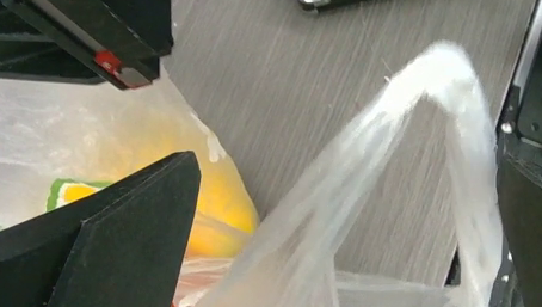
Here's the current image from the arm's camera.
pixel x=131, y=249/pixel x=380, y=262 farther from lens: pixel x=380, y=262
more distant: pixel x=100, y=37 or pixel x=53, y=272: pixel x=100, y=37
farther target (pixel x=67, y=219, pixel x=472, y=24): pixel x=472, y=24
